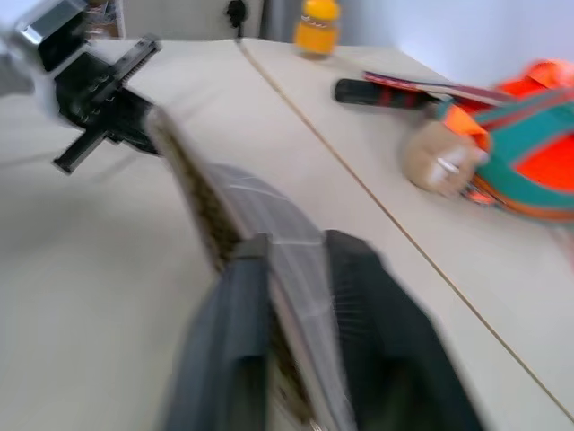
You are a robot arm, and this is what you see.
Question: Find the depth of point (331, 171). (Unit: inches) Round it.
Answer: Around 16 in.

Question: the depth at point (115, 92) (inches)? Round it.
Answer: Around 11 in.

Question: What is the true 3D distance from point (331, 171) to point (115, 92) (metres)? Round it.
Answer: Around 0.23 m.

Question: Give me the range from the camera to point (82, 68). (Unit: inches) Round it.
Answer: Around 10 in.

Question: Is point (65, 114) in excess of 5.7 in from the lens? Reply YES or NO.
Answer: YES.

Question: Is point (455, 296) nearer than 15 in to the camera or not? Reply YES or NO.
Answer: YES.

